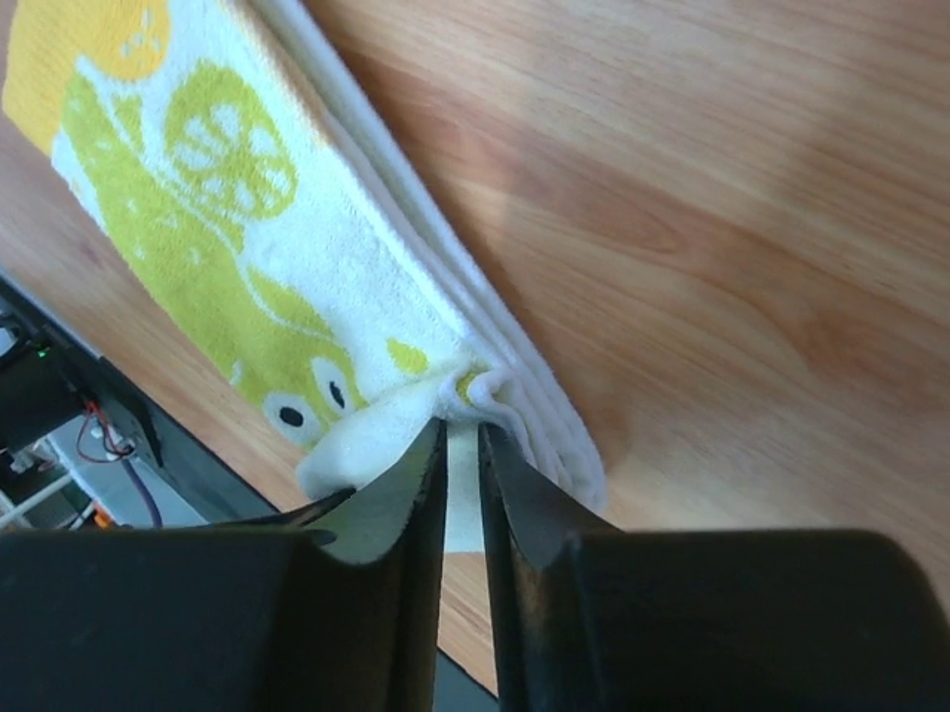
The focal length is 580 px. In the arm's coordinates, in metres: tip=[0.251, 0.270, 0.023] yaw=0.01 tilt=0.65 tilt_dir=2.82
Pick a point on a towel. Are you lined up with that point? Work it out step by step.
Towel: at (205, 126)
Where the gripper would land if lowered straight down: (464, 432)
Gap right in the picture ~ -0.074 m
Gap up in the picture ~ 0.066 m
Picture right, in the arm's axes = (cos(yaw), sin(yaw)) = (cos(0.01), sin(0.01)) = (1.000, 0.010)
Picture up, in the arm's axes = (-sin(yaw), cos(yaw)) = (-0.010, 1.000)
Move = gap right * picture right + gap up * picture up = -0.074 * (1.000, 0.010) + 0.066 * (-0.010, 1.000) = (-0.075, 0.065) m
New position = tip + move = (0.251, 0.270) + (-0.075, 0.065) = (0.176, 0.335) m
Distance to move = sqrt((-0.075)**2 + 0.065**2) = 0.099 m
Lined up (within 0.02 m)? 0.099 >= 0.02, so no
